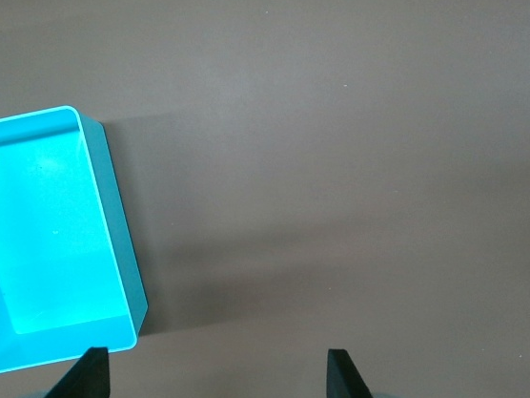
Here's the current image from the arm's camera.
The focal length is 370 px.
[INFO] sideways move to the turquoise bin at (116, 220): Left 16.3 cm
[INFO] distance camera to the turquoise bin: 50.5 cm
